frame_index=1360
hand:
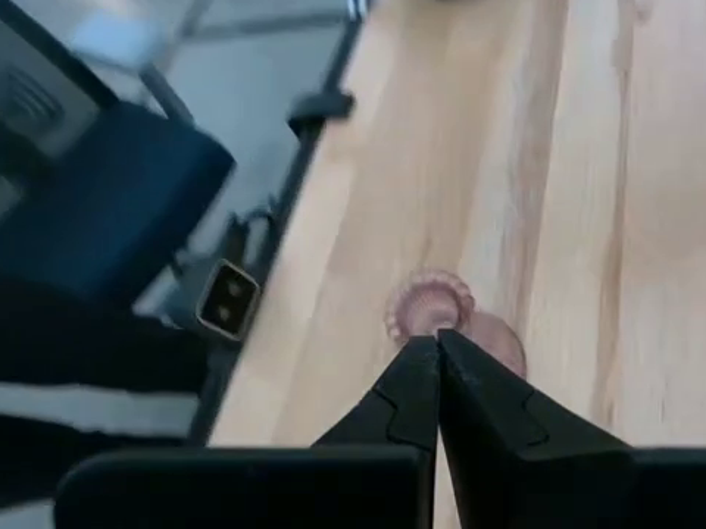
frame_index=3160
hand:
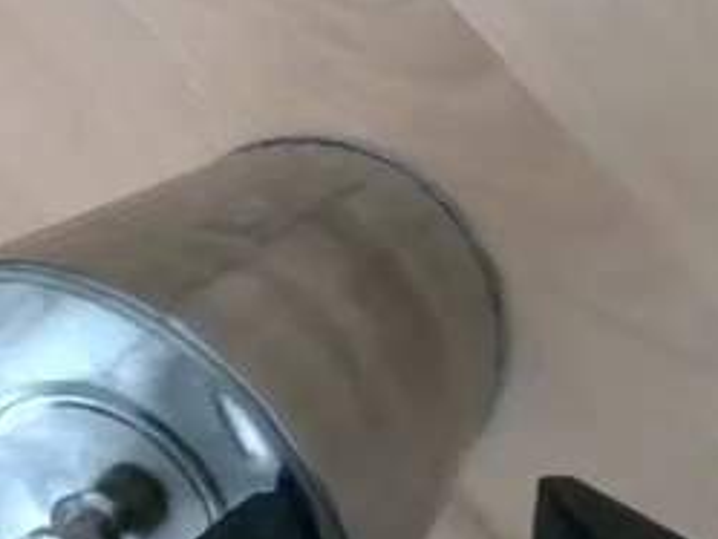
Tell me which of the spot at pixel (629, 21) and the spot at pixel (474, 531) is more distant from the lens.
The more distant is the spot at pixel (474, 531).
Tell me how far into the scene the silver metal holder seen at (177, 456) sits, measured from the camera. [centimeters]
The depth is 10.9cm.
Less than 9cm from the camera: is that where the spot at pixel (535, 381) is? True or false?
False.
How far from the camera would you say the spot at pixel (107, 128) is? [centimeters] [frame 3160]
The depth is 19.9cm.
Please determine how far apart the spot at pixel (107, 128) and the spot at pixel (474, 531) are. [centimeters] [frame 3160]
About 11.7cm apart.
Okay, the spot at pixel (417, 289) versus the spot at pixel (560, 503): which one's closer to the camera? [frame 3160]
The spot at pixel (560, 503) is the nearer one.
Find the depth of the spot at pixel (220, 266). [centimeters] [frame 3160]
About 11.6cm.
